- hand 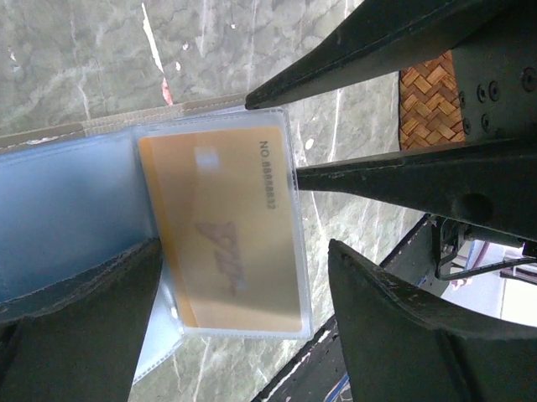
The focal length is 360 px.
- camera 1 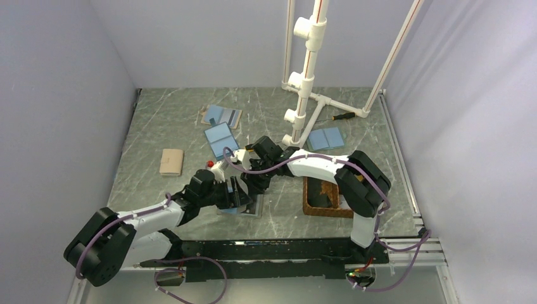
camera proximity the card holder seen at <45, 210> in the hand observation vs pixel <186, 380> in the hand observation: the card holder seen at <45, 210> in the hand observation
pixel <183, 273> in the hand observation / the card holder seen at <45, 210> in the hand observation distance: 5.6 cm
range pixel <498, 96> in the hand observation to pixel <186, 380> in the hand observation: 17.8 cm
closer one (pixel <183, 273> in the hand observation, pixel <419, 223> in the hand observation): pixel <183, 273> in the hand observation
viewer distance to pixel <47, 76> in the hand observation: 11.4 cm
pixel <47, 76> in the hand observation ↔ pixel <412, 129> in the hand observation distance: 25.9 cm
